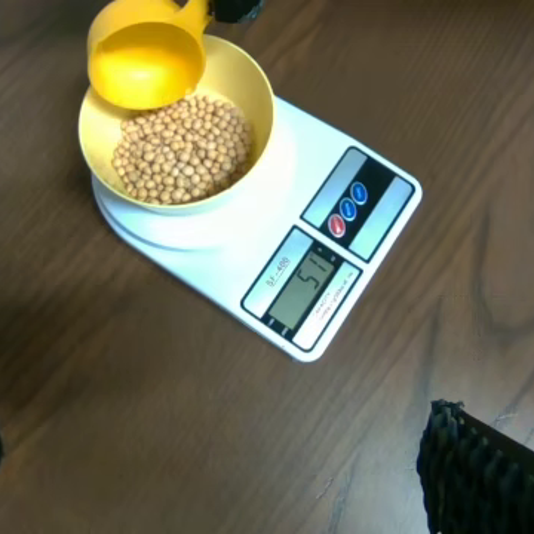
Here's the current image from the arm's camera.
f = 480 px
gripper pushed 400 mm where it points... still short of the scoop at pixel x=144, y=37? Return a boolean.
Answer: False
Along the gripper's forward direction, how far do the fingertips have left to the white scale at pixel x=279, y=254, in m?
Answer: 0.220
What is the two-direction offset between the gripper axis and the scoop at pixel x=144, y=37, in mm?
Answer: left 37, up 70
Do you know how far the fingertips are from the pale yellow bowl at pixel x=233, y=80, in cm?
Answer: 27.0
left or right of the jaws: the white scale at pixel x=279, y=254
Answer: right
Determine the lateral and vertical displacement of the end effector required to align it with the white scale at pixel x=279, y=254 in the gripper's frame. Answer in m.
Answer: right 0.044, down 0.060
